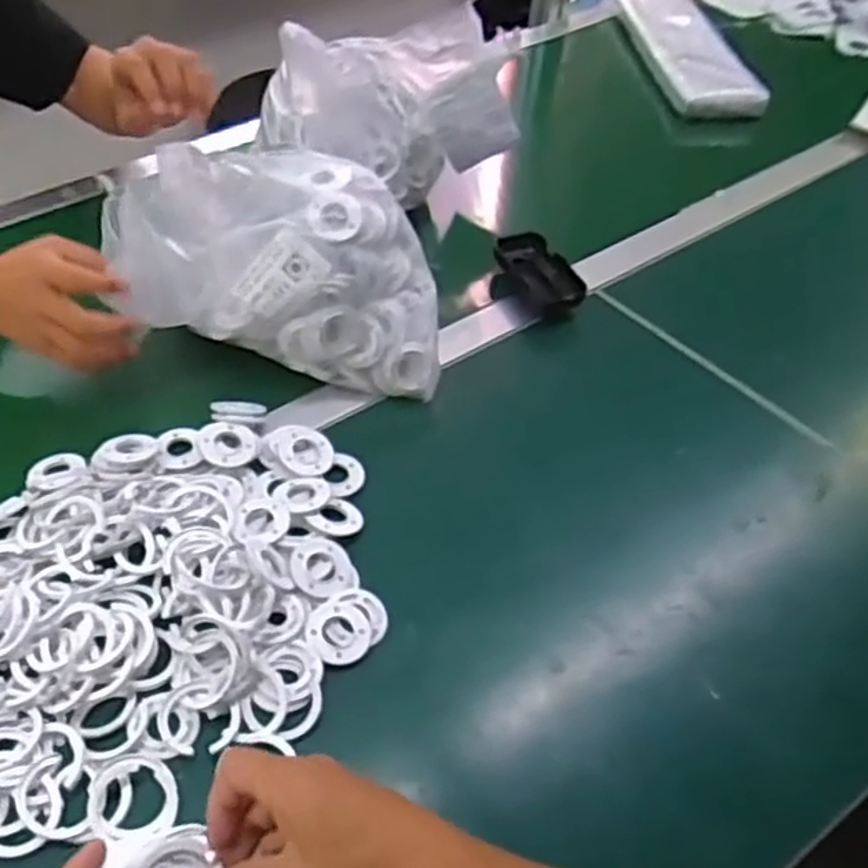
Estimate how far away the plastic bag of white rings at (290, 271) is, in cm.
74.2
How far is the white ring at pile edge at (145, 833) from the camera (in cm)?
52.0
